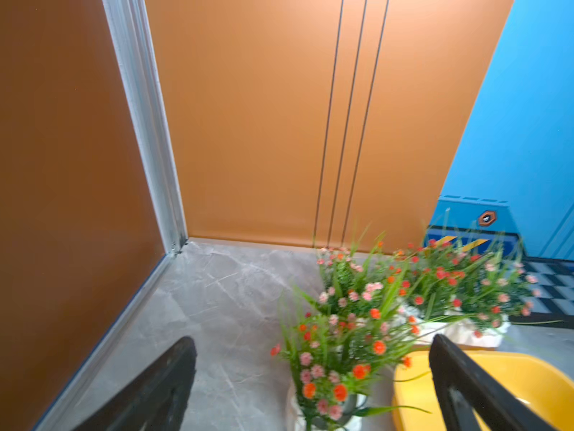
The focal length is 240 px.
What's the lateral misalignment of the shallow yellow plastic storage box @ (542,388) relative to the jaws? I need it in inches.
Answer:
12.4 to the right
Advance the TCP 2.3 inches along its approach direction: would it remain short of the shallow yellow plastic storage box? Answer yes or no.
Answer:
yes
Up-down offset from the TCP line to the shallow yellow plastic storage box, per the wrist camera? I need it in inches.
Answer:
10.4 down
